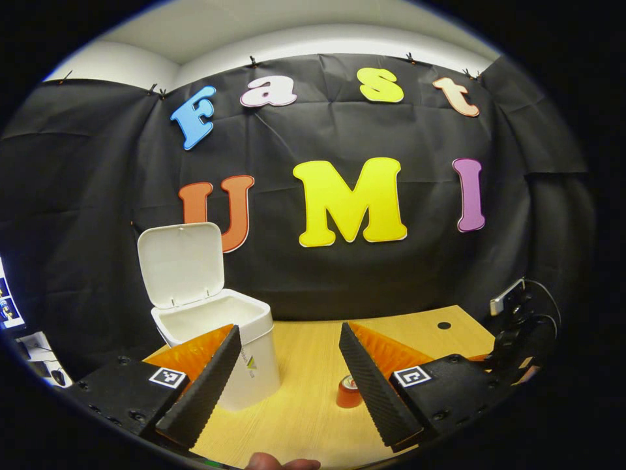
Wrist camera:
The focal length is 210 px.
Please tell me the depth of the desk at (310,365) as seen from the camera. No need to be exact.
46 centimetres.
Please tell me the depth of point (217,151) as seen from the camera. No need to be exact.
66 centimetres.
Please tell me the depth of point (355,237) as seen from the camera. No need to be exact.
64 centimetres.
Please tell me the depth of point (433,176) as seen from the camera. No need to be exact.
59 centimetres.
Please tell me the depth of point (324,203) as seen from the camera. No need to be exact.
64 centimetres.
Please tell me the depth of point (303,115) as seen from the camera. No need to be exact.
62 centimetres.
